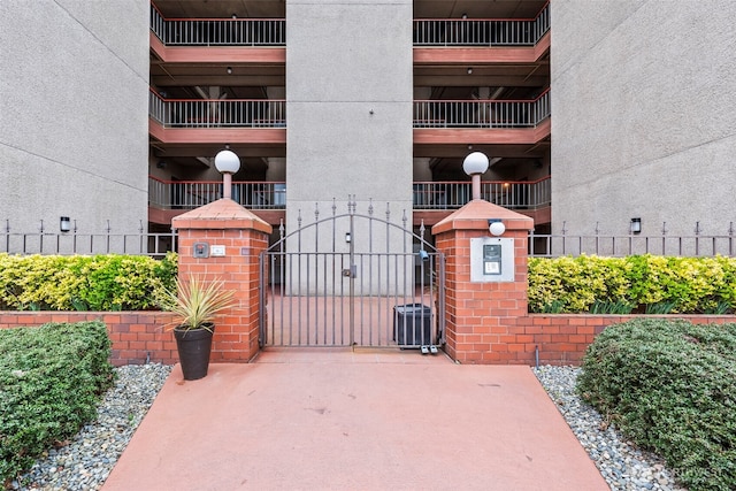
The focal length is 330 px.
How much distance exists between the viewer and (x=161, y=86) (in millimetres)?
13312

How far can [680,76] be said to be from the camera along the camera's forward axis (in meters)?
6.21

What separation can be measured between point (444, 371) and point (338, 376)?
1144 millimetres

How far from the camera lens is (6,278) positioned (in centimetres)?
405

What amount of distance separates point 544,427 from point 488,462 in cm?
74

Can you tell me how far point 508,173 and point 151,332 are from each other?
16552 mm

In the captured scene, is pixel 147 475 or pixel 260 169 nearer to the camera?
pixel 147 475

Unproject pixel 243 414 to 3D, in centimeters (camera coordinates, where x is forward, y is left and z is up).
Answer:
(280, 105, -142)

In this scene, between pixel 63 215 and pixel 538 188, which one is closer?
pixel 63 215

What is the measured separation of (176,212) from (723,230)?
1443cm

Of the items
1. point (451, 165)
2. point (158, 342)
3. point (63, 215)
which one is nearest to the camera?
point (158, 342)

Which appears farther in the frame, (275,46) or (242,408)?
(275,46)

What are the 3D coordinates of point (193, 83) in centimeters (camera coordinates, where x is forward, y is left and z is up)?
(1266, 664, 618)

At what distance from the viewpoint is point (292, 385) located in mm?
3260

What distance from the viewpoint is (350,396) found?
3.09 m

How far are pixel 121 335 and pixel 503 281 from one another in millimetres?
4463

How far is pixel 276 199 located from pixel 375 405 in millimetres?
12450

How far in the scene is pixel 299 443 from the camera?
2.45 metres

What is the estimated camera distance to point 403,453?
2.37 metres

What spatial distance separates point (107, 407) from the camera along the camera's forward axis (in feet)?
9.73

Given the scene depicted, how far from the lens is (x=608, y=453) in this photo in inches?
96.3

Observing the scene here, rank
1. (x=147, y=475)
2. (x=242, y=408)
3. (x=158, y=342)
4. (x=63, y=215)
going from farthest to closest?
(x=63, y=215) → (x=158, y=342) → (x=242, y=408) → (x=147, y=475)

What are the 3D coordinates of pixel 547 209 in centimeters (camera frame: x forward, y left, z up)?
(1126, -610, 121)
